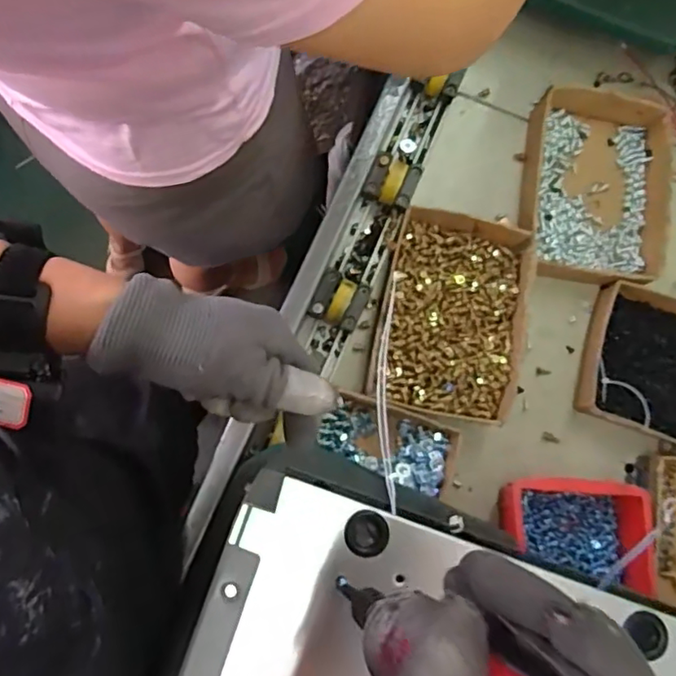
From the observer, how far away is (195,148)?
1.510 ft

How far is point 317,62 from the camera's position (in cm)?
97.1

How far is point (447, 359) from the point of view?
0.63 m

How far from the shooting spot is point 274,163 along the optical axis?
1.838ft

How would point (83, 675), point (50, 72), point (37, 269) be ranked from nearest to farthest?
point (83, 675) < point (37, 269) < point (50, 72)

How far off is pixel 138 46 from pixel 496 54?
0.53 m

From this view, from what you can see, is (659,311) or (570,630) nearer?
(570,630)

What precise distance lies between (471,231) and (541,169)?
0.12 metres

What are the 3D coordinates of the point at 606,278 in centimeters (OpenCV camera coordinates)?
(29.4, -6.8, 64.7)

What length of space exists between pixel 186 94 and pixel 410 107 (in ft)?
1.16

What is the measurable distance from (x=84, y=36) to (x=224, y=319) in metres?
0.17

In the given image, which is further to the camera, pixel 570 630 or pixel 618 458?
pixel 618 458

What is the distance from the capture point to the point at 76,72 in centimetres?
32.7

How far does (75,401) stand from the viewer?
0.45m

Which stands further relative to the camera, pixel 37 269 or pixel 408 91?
pixel 408 91

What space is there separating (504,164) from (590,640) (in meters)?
0.62

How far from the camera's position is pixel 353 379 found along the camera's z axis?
0.63m

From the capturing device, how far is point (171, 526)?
0.40m

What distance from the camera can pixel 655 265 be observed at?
0.66 meters

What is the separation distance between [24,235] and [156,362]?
9.8cm

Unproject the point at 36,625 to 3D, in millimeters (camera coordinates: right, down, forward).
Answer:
(-117, 110, 223)

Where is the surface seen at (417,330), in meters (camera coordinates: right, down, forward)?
(0.084, -0.010, 0.624)

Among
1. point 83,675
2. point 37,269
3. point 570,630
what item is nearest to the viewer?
point 570,630
